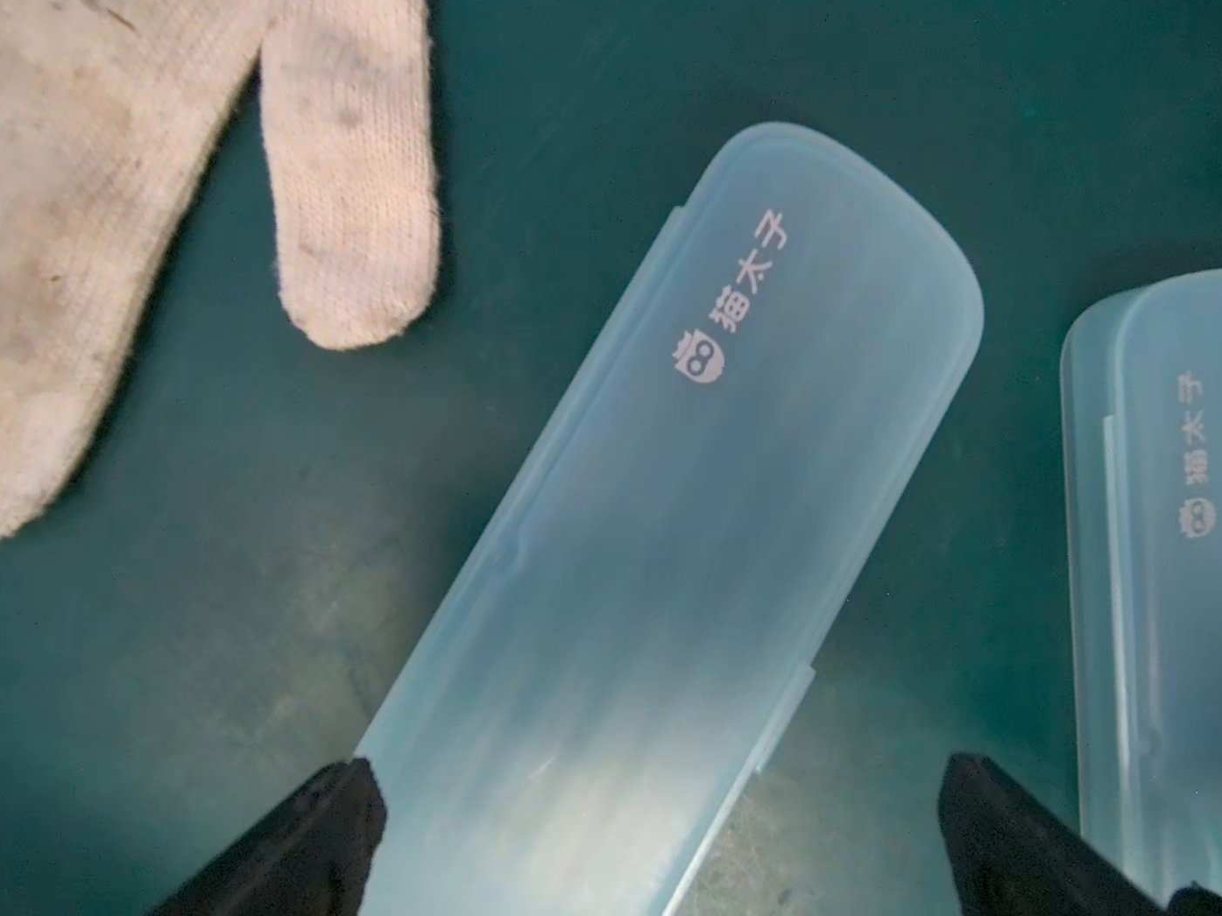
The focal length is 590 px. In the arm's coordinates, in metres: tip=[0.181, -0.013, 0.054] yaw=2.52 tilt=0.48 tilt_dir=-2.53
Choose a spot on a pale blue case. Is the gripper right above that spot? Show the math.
Pale blue case: pixel (587, 709)
Spot straight below the gripper: (639, 671)
Offset right in the image ≈ -0.011 m
Offset up in the image ≈ -0.007 m
Image right, in the arm's axes = (cos(yaw), sin(yaw)) = (cos(2.52), sin(2.52)) = (-0.813, 0.582)
Image up, in the arm's axes = (-sin(yaw), cos(yaw)) = (-0.582, -0.813)
Move = offset right × image right + offset up × image up = -0.011 × (-0.813, 0.582) + (-0.007) × (-0.582, -0.813) = (0.013, -0.001) m
Goal = tip + move = (0.181, -0.013) + (0.013, -0.001) = (0.194, -0.014) m
Length of the move = √(0.013² + (-0.001)²) = 0.013 m
Lined up (within 0.02 m)? 0.013 < 0.02, so yes
